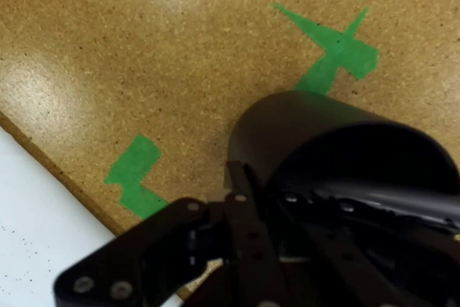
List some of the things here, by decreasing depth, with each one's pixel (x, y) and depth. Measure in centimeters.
- green tape: [128, 171], 25.8 cm
- green tape: [359, 59], 23.1 cm

